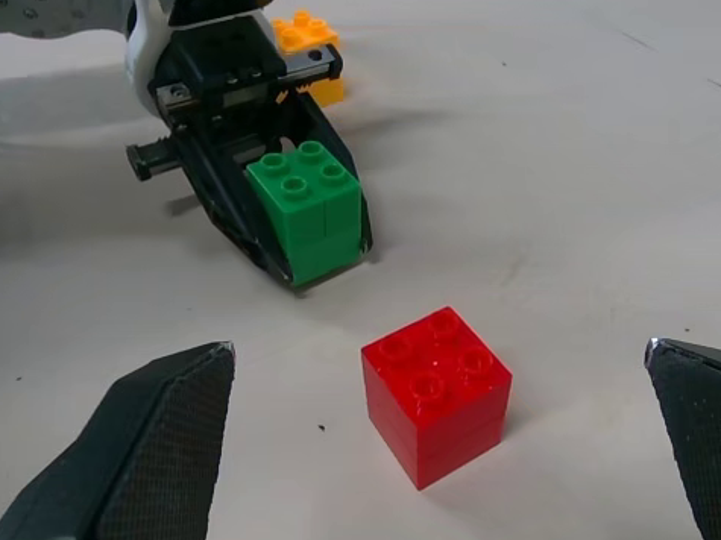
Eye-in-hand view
**Question:** Seen by the camera, which item is not farther right, the green cube at (308, 193) or the red cube at (437, 386)?
**Answer:** the green cube

**Question:** Sweeping the red cube at (437, 386) closer to the green cube at (308, 193): fingers go on which side of the red cube at (437, 386), left or right, in the camera view?
**Answer:** right

**Question:** Rotating the picture 90 degrees counterclockwise, which would sit farther left, the red cube at (437, 386) or the green cube at (308, 193)?
**Answer:** the green cube

